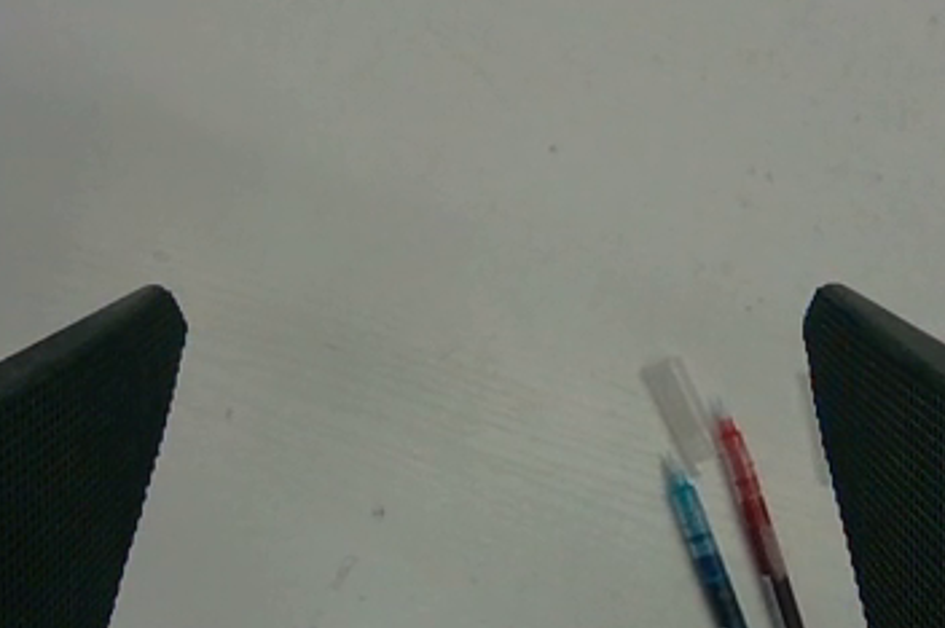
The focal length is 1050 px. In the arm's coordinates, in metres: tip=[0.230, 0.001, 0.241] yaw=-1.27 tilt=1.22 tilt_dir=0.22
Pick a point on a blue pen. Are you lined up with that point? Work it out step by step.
Blue pen: pixel (731, 623)
Where the gripper would land if lowered straight down: (348, 497)
Offset right in the image ≈ 0.138 m
Offset up in the image ≈ -0.042 m
Image right, in the arm's axes = (cos(yaw), sin(yaw)) = (cos(-1.27), sin(-1.27)) = (0.296, -0.955)
Image up, in the arm's axes = (-sin(yaw), cos(yaw)) = (0.955, 0.296)
Move = offset right · image right + offset up · image up = 0.138 · (0.296, -0.955) + (-0.042) · (0.955, 0.296) = (0.001, -0.144) m
New position = tip + move = (0.230, 0.001) + (0.001, -0.144) = (0.231, -0.143) m
Length of the move = √(0.001² + (-0.144)²) = 0.144 m
Lined up (within 0.02 m)? 0.144 ≥ 0.02, so no
